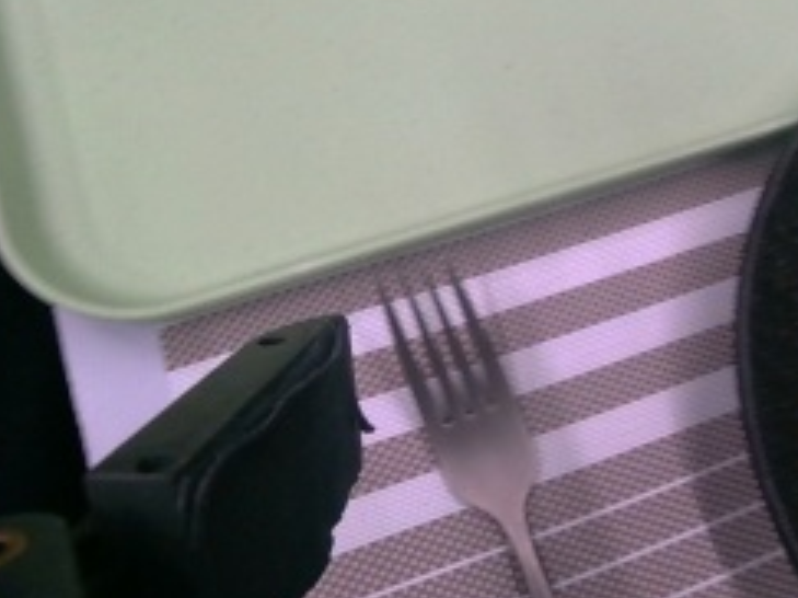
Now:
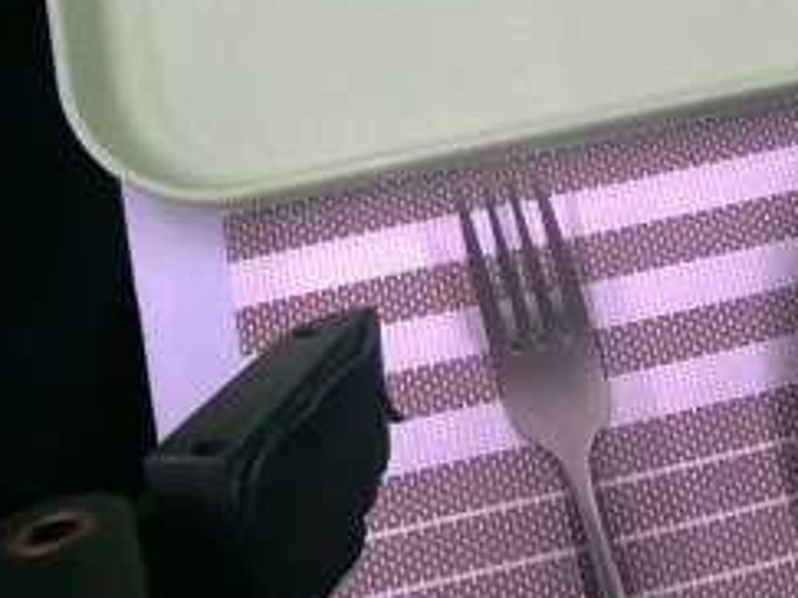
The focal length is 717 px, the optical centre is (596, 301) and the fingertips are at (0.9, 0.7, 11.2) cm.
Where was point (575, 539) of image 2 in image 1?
[518, 589]
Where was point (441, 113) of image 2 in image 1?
[358, 215]
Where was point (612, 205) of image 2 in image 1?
[520, 282]
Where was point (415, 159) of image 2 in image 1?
[340, 259]
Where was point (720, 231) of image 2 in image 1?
[620, 295]
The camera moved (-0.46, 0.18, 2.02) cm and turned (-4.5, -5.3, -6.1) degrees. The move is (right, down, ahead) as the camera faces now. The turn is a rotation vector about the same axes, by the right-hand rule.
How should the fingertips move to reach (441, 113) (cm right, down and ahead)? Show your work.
Match in image 1: (358, 215)
Lens distortion: small
With the camera's turn undone = (358, 215) rotated by (4.5, 5.3, 6.1) degrees = (440, 139)
Shift in y = 139 - 113 = 26 px
Pixels from centre = 139 - 301 = -162 px
Depth = (focal length × move down - pixels from centre × move ahead) / shift = (717 × 0.18 - (-162) × 2.02) / 26 = (129.06 - (-327.24)) / 26 = 456.3 / 26 = 17.6 cm
Right of the camera = (x - centre x) × depth / focal length = (441 - 596) × 17.6 / 717 = -3.8 cm
Down from the camera = (y - centre y) × depth / focal length = (113 - 301) × 17.6 / 717 = -4.6 cm
From the fingertips = (right, down, depth) - fingertips = (-3.8, -4.6, 17.6) - (0.9, 0.7, 11.2) = (-4.7, -5.3, 6.4) cm
If I closed now, would that point be between the fingertips? no
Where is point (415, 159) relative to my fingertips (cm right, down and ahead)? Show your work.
Match in image 1: (340, 259)
Lens distortion: small
With the camera's turn undone = (340, 259) rotated by (4.5, 5.3, 6.1) degrees = (419, 181)
Shift in y = 181 - 159 = 22 px
Pixels from centre = 181 - 301 = -120 px
Depth = (focal length × move down - pixels from centre × move ahead) / shift = (717 × 0.18 - (-120) × 2.02) / 22 = (129.06 - (-242.4)) / 22 = 371.46 / 22 = 16.9 cm
Right of the camera = (x - centre x) × depth / focal length = (415 - 596) × 16.9 / 717 = -4.3 cm
Down from the camera = (y - centre y) × depth / focal length = (159 - 301) × 16.9 / 717 = -3.3 cm
From the fingertips = (right, down, depth) - fingertips = (-4.3, -3.3, 16.9) - (0.9, 0.7, 11.2) = (-5.2, -4.0, 5.7) cm
If I closed now, would that point be between the fingertips? no
